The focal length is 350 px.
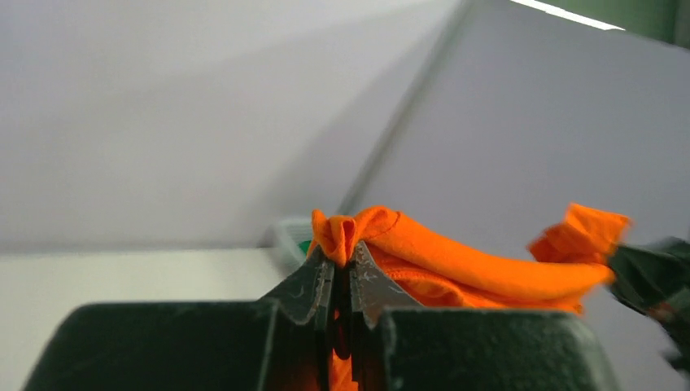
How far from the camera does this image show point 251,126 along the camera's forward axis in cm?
81.9

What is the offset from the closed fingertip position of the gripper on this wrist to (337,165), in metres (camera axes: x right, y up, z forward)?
(-0.015, 0.102, 0.936)

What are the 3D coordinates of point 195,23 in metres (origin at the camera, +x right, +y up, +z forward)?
(-0.261, 0.300, 0.624)

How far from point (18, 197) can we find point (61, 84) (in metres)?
0.232

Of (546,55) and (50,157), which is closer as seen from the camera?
(50,157)

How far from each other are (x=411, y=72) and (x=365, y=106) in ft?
0.575

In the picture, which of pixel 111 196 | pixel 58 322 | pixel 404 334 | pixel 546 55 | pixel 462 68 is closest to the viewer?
pixel 404 334

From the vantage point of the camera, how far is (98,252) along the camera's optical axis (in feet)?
2.532

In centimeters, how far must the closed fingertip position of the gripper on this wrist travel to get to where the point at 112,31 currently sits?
61.9

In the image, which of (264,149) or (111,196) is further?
(264,149)

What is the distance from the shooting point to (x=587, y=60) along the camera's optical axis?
0.807 metres

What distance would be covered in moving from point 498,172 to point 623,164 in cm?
26.3

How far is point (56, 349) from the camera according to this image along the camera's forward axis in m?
0.031

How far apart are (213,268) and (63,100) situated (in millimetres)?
492

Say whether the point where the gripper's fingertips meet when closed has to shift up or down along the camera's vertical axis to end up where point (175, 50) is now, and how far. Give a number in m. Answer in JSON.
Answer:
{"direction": "up", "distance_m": 0.273}

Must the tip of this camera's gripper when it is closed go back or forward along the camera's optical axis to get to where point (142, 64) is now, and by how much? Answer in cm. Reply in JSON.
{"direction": "forward", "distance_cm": 46.7}

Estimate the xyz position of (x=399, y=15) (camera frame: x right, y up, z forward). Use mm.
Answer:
(143, 444, 883)

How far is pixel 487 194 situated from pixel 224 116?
691 millimetres

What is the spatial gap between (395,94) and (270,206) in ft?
1.627

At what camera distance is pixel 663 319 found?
35.8 centimetres

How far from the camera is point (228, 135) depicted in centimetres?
79.8

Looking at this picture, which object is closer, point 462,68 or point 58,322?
point 58,322

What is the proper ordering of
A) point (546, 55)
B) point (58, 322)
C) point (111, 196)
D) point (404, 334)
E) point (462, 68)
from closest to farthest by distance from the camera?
1. point (404, 334)
2. point (58, 322)
3. point (111, 196)
4. point (546, 55)
5. point (462, 68)

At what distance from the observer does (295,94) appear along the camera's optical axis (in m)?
0.839

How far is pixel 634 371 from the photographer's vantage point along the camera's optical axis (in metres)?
0.698

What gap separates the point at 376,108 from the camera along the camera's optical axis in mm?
1037

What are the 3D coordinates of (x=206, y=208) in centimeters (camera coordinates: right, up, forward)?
(-34.5, -4.1, 88.5)
